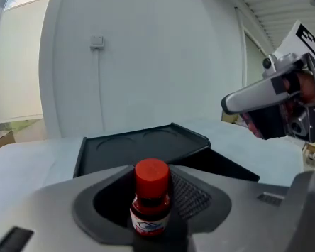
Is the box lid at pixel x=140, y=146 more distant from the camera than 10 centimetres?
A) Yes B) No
A) Yes

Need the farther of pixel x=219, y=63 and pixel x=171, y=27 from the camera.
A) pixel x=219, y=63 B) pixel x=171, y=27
A) pixel x=219, y=63

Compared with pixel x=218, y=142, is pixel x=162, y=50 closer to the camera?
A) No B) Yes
A) No

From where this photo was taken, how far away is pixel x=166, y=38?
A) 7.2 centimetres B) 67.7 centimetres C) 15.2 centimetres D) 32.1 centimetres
B) 67.7 centimetres

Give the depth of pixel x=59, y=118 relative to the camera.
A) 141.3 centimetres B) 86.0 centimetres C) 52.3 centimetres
C) 52.3 centimetres

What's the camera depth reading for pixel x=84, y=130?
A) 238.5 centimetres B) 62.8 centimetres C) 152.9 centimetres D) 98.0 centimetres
B) 62.8 centimetres

